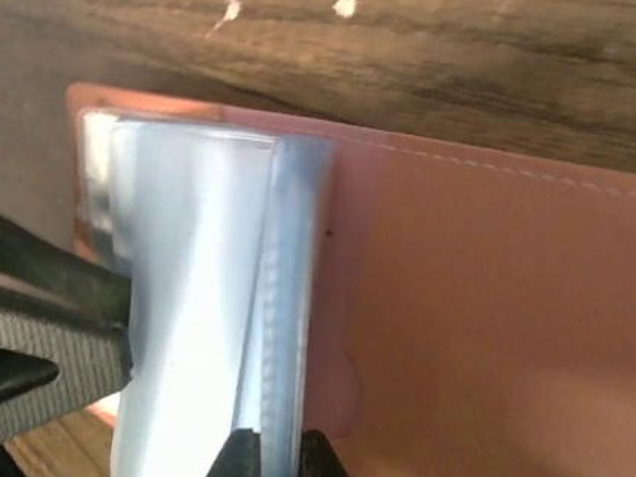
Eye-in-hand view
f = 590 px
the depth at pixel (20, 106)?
Pixel (20, 106) sits about 8.2 inches away.

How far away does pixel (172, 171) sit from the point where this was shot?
5.1 inches, roughly.

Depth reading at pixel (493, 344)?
Somewhere near 4.0 inches.

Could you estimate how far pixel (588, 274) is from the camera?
3.6 inches.

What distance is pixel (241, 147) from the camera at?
The depth is 4.6 inches.

